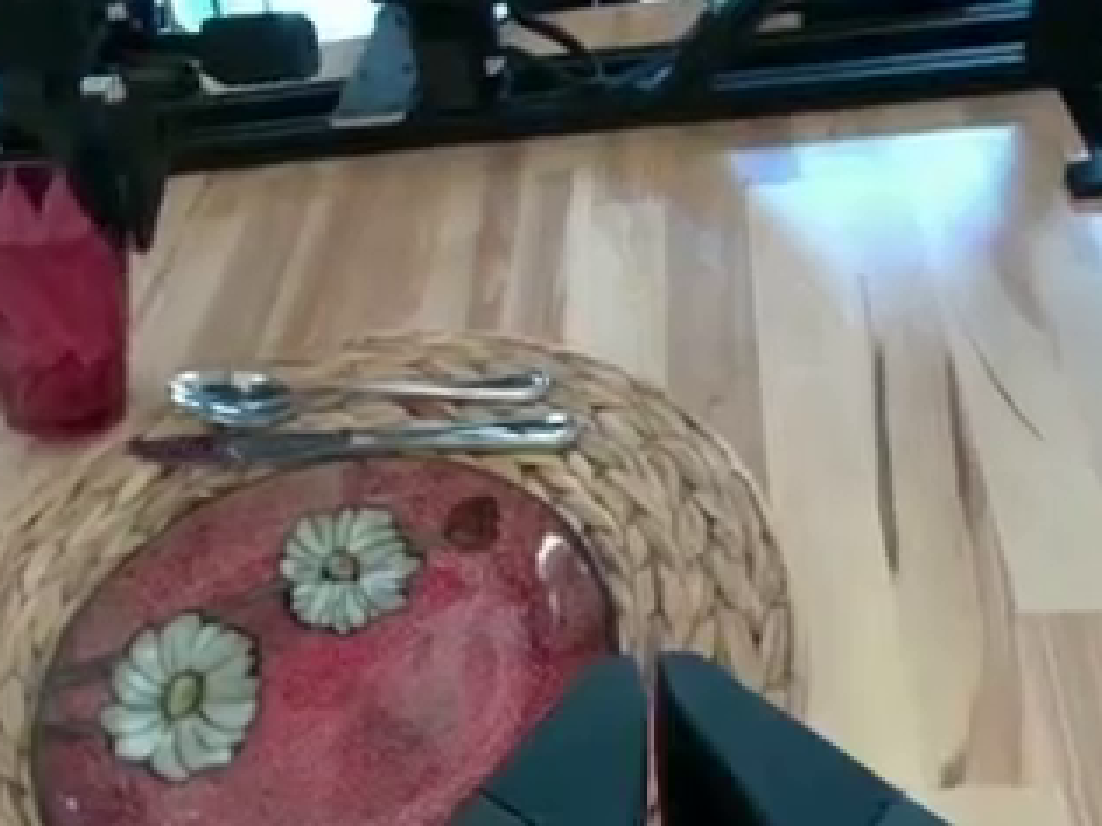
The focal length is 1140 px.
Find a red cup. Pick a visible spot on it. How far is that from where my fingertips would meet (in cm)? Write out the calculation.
Where the fingertips would meet: pixel (622, 719), depth ≈ 11.0 cm
Red cup: pixel (36, 264), depth ≈ 53.0 cm
Ahead = object depth - fingertip depth = 53.0 - 11.0 = 42.0 cm
Right of the fingertips ≈ -23.6 cm
Down from the fingertips ≈ -14.0 cm
Distance = sqrt(ahead^2 + right^2 + down^2) = sqrt(42.0^2 + (-23.6)^2 + (-14.0)^2) = 50.2 cm
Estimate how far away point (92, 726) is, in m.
0.434
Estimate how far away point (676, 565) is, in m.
0.474
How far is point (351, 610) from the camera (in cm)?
46.6
